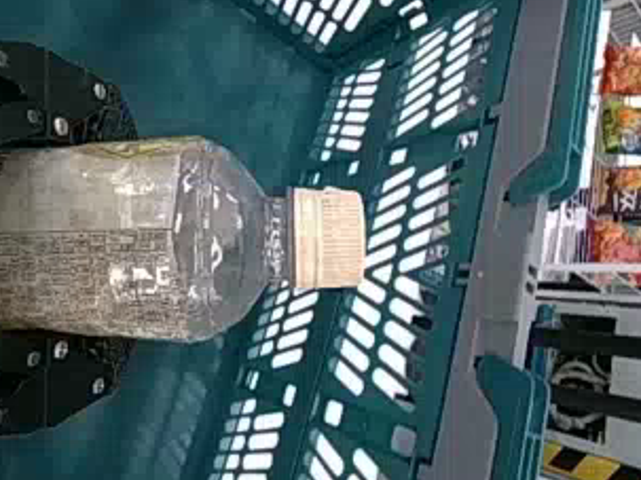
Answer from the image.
[INFO] the spot at pixel (578,362) observed depth: 183.7 cm.
[INFO] depth order the spot at pixel (66,37) vs the spot at pixel (536,151) - farther: The spot at pixel (66,37).
[INFO] extra depth of the spot at pixel (149,70) over the spot at pixel (498,138): 9.8 cm.
